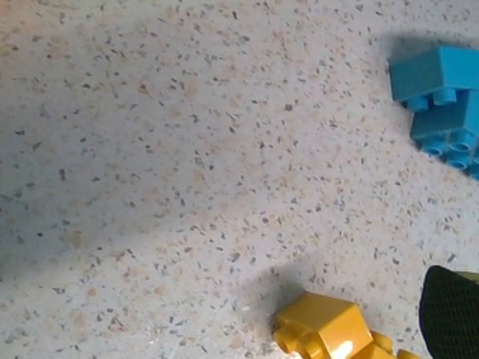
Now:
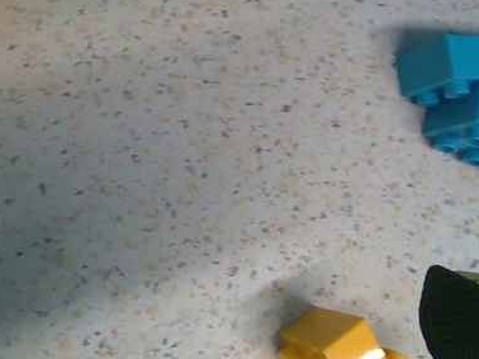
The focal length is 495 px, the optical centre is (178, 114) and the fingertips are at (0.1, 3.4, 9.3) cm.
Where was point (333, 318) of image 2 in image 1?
[325, 302]
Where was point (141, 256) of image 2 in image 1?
[152, 241]
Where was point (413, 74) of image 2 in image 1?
[405, 80]
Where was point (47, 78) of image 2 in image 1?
[68, 69]
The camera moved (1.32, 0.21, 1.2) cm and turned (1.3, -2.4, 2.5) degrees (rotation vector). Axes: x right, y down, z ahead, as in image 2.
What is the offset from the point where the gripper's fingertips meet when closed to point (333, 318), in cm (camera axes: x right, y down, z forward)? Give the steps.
Same point in image 1: (325, 302)
Lens distortion: small
Without the rotation = (325, 302) rotated by (-1.3, 2.4, -2.5) degrees = (358, 310)
Parallax in x = 358 - 333 = 25 px
Pixels from centre = 358 - 178 = 180 px
Depth = (focal length * move right - pixels from centre * move ahead) / parallax = (495 * 1.32 - 180 * 1.2) / 25 = (653.4 - 216) / 25 = 437.4 / 25 = 17.5 cm
Right of the camera = (x - centre x) * depth / focal length = (333 - 178) * 17.5 / 495 = 5.5 cm
Down from the camera = (y - centre y) * depth / focal length = (318 - 114) * 17.5 / 495 = 7.2 cm
From the fingertips = (right, down, depth) - fingertips = (5.5, 7.2, 17.5) - (0.1, 3.4, 9.3) = (5.4, 3.8, 8.2) cm
Would the fingertips close on that exact spot? no
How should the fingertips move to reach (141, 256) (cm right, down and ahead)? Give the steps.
Same point in image 1: (152, 241)
Lens distortion: small
Without the rotation = (152, 241) rotated by (-1.3, 2.4, -2.5) degrees = (178, 253)
Parallax in x = 178 - 141 = 37 px
Pixels from centre = 178 - 178 = 0 px
Depth = (focal length * move right - pixels from centre * move ahead) / parallax = (495 * 1.32 - 0 * 1.2) / 37 = (653.4 - 0) / 37 = 653.4 / 37 = 17.7 cm
Right of the camera = (x - centre x) * depth / focal length = (141 - 178) * 17.7 / 495 = -1.3 cm
Down from the camera = (y - centre y) * depth / focal length = (256 - 114) * 17.7 / 495 = 5.1 cm
From the fingertips = (right, down, depth) - fingertips = (-1.3, 5.1, 17.7) - (0.1, 3.4, 9.3) = (-1.4, 1.7, 8.4) cm
Would the fingertips close on that exact spot? no
